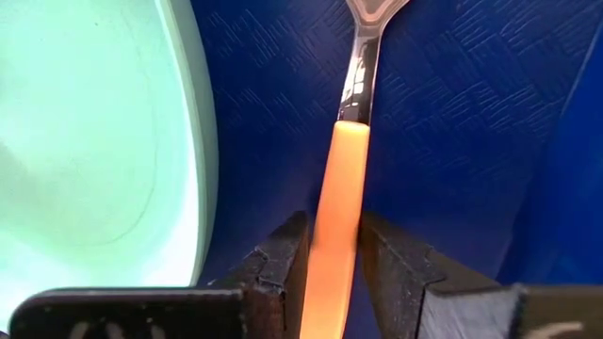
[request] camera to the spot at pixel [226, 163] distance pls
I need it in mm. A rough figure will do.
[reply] 119
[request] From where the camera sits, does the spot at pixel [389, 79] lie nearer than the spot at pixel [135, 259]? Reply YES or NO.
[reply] YES
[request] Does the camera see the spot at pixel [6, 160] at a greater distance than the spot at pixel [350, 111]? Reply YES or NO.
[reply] YES
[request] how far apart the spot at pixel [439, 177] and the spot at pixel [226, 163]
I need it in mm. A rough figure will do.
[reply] 77
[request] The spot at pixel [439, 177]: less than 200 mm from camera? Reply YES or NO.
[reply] YES
